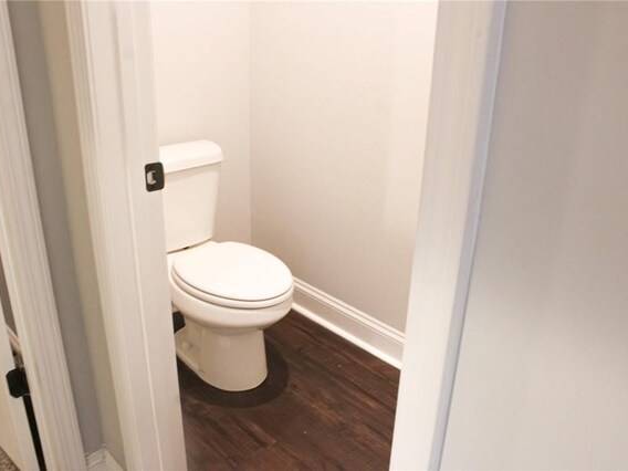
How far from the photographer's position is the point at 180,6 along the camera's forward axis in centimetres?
210

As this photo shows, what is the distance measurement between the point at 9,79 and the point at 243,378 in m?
1.28

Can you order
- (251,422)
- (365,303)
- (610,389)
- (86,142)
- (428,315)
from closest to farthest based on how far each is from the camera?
1. (610,389)
2. (428,315)
3. (86,142)
4. (251,422)
5. (365,303)

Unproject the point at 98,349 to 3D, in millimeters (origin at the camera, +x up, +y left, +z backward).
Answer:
(-292, 549, -1475)

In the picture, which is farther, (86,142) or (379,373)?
(379,373)

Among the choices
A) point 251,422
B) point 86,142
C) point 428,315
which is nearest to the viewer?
point 428,315

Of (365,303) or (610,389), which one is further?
(365,303)

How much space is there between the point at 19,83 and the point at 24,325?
570mm

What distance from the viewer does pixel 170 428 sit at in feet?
4.96

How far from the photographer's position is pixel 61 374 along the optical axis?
148cm

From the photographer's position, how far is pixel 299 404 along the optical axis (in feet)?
6.66

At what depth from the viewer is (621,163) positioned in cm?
51

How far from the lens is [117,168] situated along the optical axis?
118cm

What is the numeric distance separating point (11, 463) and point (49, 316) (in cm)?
65

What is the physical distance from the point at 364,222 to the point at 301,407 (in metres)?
0.71

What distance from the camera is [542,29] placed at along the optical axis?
0.53 m

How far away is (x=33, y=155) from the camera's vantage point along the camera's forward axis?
1.27 meters

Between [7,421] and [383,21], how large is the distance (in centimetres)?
167

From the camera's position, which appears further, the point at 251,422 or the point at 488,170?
the point at 251,422

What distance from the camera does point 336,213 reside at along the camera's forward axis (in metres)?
2.28

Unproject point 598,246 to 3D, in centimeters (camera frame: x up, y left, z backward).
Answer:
(-1, -26, -54)

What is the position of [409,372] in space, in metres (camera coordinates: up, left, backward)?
(-0.17, -0.12, -0.74)

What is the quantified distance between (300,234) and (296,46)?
2.51ft
